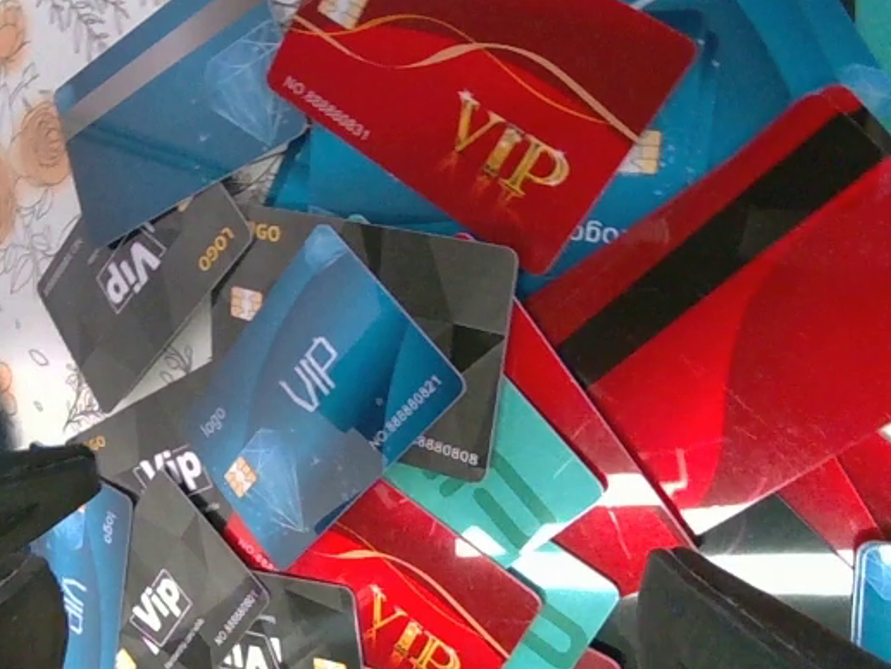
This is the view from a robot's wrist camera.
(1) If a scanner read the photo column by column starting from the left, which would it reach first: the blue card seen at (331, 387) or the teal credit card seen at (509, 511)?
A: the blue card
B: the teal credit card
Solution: A
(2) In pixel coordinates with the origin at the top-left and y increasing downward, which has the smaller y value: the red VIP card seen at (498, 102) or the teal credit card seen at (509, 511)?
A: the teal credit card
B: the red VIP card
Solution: B
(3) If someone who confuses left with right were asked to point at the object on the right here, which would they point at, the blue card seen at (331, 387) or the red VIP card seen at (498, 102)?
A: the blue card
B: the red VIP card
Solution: A
